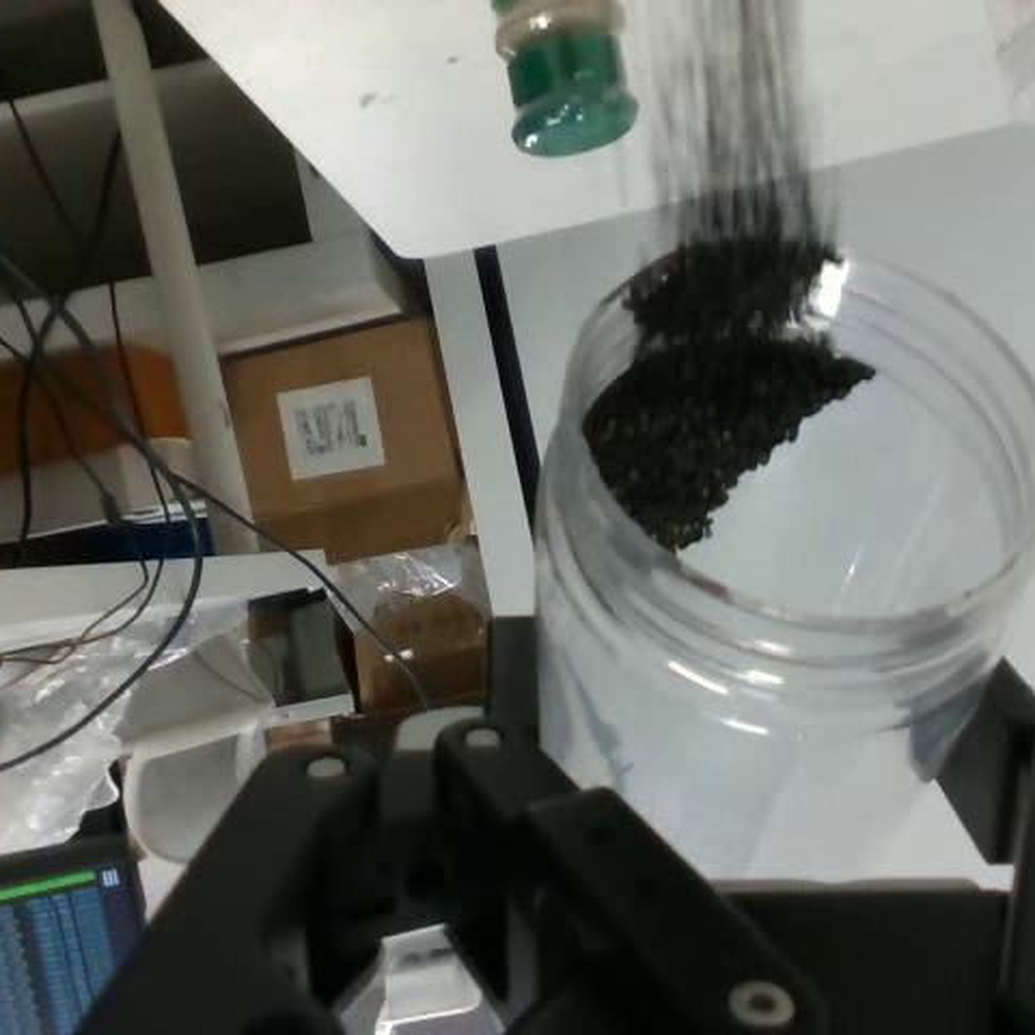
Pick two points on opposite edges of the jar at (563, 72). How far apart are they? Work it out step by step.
Physical size ≈ 3.1 cm
Endpoints: (511, 81), (621, 64)
Size in the image = √((621 - 511)² + (81 - 64)²) = 111 px
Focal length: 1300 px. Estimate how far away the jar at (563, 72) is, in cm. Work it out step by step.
Distance from the camera = focal length × physical size / size in the image = 1300 × 3.1 / 111 = 36.3 cm
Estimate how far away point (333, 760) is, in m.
0.14
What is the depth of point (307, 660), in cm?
209.8
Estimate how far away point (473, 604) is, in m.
1.46
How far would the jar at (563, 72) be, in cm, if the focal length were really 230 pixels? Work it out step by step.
Distance from the camera = focal length × physical size / size in the image = 230 × 3.1 / 111 = 6.4 cm
